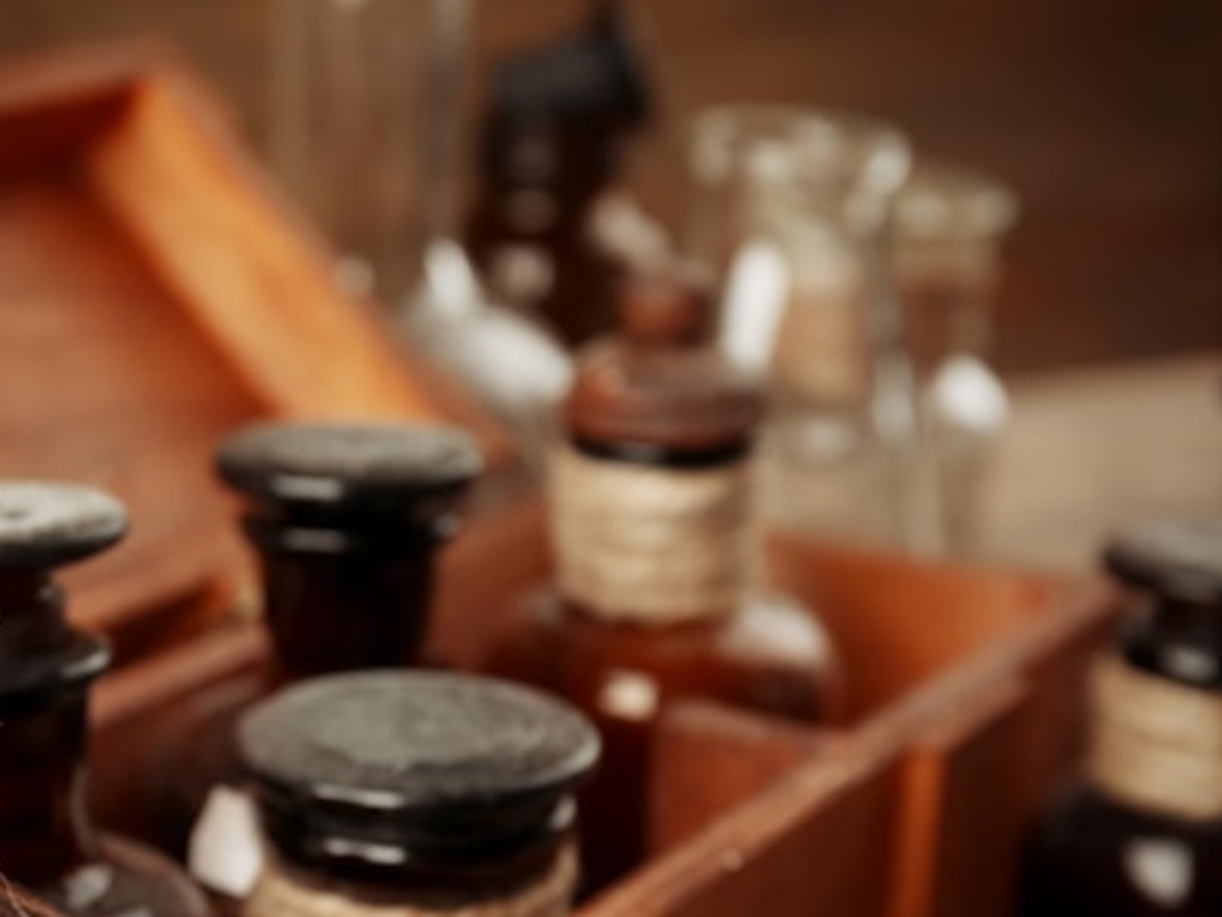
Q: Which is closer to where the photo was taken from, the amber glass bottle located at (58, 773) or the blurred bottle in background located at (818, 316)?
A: The amber glass bottle.
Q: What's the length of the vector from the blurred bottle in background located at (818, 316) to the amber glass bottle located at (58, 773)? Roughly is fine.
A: 0.32 meters.
